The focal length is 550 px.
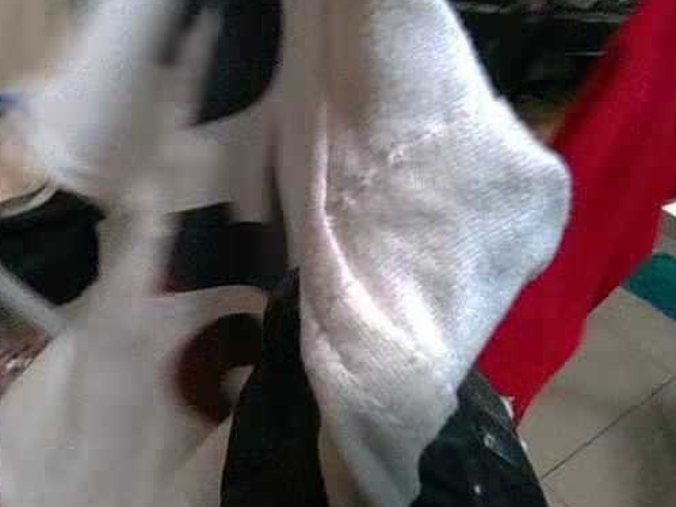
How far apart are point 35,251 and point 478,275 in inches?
38.23

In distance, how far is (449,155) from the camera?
58 millimetres

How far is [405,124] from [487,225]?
0.01 meters

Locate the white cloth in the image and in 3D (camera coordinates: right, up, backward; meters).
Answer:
(413, 269), at (0.008, -0.002, -0.058)

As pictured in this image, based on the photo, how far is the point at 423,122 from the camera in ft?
0.20

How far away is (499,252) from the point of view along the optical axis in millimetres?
60

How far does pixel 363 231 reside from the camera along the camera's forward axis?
6.0 cm

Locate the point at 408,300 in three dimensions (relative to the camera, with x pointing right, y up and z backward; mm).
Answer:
(7, -5, -58)

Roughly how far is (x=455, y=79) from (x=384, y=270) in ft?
0.07

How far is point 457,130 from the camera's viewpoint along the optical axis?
0.06 meters

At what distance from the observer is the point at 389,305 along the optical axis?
0.06 metres

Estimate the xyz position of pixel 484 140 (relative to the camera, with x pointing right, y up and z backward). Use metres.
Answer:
(0.015, 0.012, -0.058)

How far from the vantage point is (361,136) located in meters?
0.06

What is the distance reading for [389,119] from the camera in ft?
0.20
